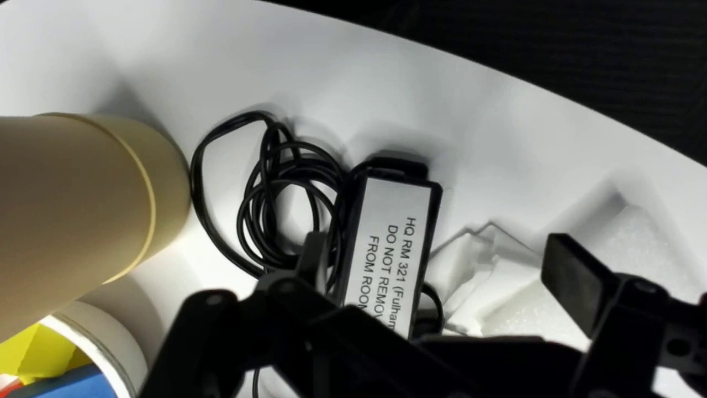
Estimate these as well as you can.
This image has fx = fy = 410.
Q: The coil at pixel (x=269, y=240) from the spot at (x=466, y=236), distance (cm)?
A: 12.7 cm
Q: Estimate the extra distance from the camera to the labelled adapter at pixel (x=394, y=238) compared with the spot at (x=63, y=136). (in cm)
A: 5.5 cm
Q: How far from the camera would you say the coil at pixel (x=269, y=240) is (cm)?
A: 25.9 cm
Q: How far into the scene is the spot at (x=146, y=266), counting from the camera (cm)?
A: 28.3 cm
